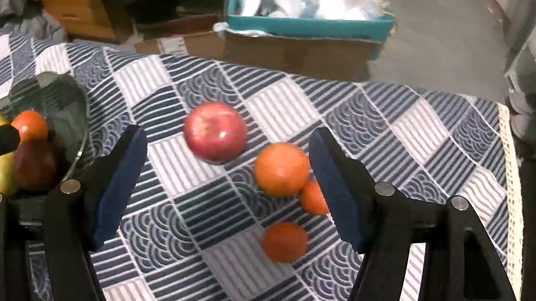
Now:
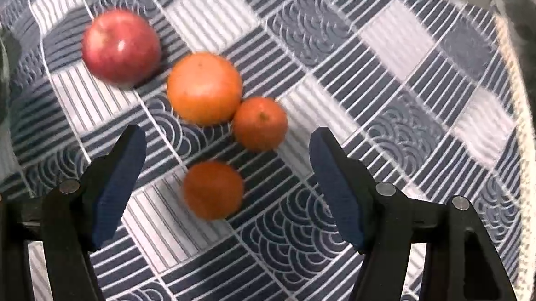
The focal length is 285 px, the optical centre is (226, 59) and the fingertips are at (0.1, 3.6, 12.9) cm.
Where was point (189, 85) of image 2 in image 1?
[273, 168]
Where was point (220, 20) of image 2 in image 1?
[289, 113]
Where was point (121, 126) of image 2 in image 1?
[209, 192]
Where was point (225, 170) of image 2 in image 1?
[294, 227]
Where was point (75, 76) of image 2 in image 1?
[168, 149]
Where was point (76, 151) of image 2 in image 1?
[169, 210]
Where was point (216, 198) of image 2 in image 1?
[290, 247]
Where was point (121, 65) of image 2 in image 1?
[223, 151]
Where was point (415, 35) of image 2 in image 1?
[434, 127]
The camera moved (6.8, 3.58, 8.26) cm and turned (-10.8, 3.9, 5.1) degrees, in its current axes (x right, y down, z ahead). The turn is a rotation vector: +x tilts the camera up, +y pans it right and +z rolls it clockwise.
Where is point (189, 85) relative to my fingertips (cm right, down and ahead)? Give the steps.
In image 1: (273, 168)
Lens distortion: too large to triangulate
Depth ≈ 21.6 cm
Right of the camera = (x - centre x) · depth / focal length = (189 - 226) · 21.6 / 285 = -2.8 cm
Down from the camera = (y - centre y) · depth / focal length = (85 - 59) · 21.6 / 285 = 2.0 cm
From the fingertips = (right, down, depth) - fingertips = (-2.8, 2.0, 21.6) - (0.1, 3.6, 12.9) = (-2.9, -1.6, 8.7) cm
Between the fingers? no
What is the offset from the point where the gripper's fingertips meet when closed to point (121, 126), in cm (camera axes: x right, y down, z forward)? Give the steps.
In image 1: (209, 192)
Lens distortion: too large to triangulate
Depth ≈ 24.8 cm
Right of the camera ≈ -9.9 cm
Down from the camera ≈ 6.3 cm
From the fingertips = (right, down, depth) - fingertips = (-9.9, 6.3, 24.8) - (0.1, 3.6, 12.9) = (-10.0, 2.7, 11.9) cm
Between the fingers? no
